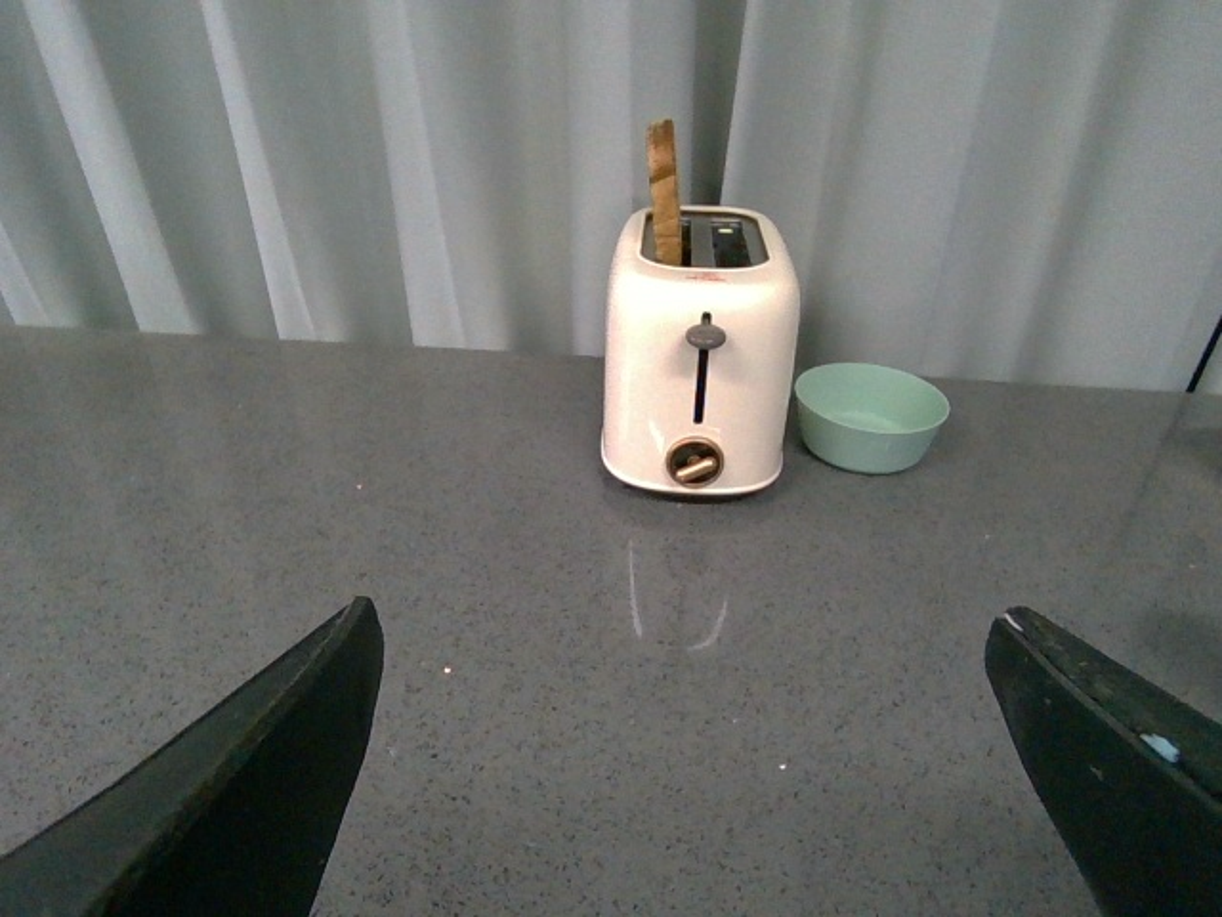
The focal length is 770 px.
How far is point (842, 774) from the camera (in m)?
0.363
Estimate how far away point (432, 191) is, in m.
0.693
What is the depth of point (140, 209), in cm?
74.0
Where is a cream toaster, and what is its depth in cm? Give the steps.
Pixel: (701, 333)
Edge pixels: (605, 346), (792, 355)
Apparent size = √((792 - 605)² + (355 - 346)²) = 187 px
Actual size ≈ 12.3 cm
Distance = focal length · actual size / apparent size = 770 · 12.3 / 187 = 50.6 cm
